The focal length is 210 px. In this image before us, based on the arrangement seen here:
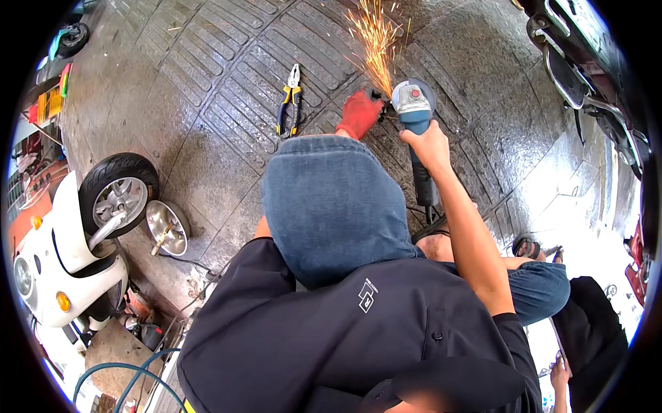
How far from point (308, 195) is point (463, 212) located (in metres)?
0.28

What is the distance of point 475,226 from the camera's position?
0.952ft

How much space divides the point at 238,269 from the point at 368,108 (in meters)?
0.35

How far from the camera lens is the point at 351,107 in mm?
388

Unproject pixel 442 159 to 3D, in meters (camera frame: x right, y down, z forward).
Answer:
(0.197, -0.085, 0.345)

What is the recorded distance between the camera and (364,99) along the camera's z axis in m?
0.38

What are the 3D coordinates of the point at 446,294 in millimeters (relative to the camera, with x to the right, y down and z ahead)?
(150, 118, 236)

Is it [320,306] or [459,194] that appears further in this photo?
[459,194]

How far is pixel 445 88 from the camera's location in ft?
1.46

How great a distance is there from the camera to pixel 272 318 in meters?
0.15

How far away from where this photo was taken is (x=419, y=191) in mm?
427

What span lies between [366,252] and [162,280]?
1268 millimetres

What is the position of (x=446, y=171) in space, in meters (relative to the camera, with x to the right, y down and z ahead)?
(0.199, -0.061, 0.333)

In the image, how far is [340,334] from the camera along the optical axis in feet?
0.52

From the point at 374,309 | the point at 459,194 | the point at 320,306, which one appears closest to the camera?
the point at 320,306

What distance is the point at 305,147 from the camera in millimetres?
166

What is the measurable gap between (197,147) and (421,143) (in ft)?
2.15

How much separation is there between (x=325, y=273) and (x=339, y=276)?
1.5cm

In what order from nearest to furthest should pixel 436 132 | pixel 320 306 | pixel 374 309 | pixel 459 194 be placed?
pixel 320 306 < pixel 374 309 < pixel 459 194 < pixel 436 132

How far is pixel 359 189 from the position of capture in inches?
6.06

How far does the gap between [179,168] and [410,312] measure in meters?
0.80

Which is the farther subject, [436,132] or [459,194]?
[436,132]
